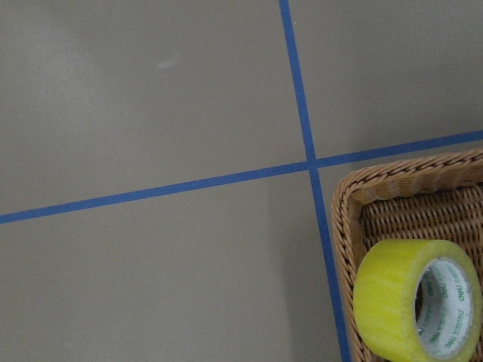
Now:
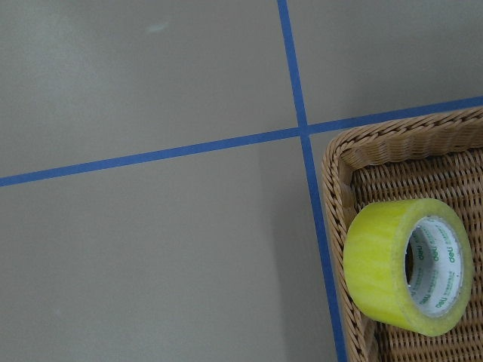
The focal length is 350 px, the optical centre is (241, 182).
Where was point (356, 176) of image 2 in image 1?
[365, 210]
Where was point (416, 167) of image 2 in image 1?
[426, 201]
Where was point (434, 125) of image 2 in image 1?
[443, 165]
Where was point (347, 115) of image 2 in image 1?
[355, 149]
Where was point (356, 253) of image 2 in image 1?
[366, 295]
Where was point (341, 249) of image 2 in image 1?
[351, 289]
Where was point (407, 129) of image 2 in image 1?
[416, 169]
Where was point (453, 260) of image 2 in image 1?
[462, 298]
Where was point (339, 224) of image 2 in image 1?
[349, 264]
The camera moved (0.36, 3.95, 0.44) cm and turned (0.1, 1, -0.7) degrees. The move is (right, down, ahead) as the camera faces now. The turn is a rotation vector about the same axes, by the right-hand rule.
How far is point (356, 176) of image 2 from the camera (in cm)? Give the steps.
In image 1: (365, 210)
Lens distortion: small
With the camera's turn undone = (365, 210) rotated by (-0.1, -1, 0.7) degrees = (358, 212)
Parallax in y = 212 - 176 = 36 px
Pixels from centre = 212 - 182 = 30 px
Depth = (focal length * move down - pixels from centre * move ahead) / parallax = (350 * 3.95 - 30 * 0.44) / 36 = (1382.5 - 13.2) / 36 = 1369.3 / 36 = 38.0 cm
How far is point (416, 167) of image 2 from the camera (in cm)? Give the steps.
In image 1: (426, 201)
Lens distortion: small
With the camera's turn undone = (426, 201) rotated by (-0.1, -1, 0.7) degrees = (418, 204)
Parallax in y = 204 - 167 = 37 px
Pixels from centre = 204 - 182 = 22 px
Depth = (focal length * move down - pixels from centre * move ahead) / parallax = (350 * 3.95 - 22 * 0.44) / 37 = (1382.5 - 9.68) / 37 = 1372.82 / 37 = 37.1 cm
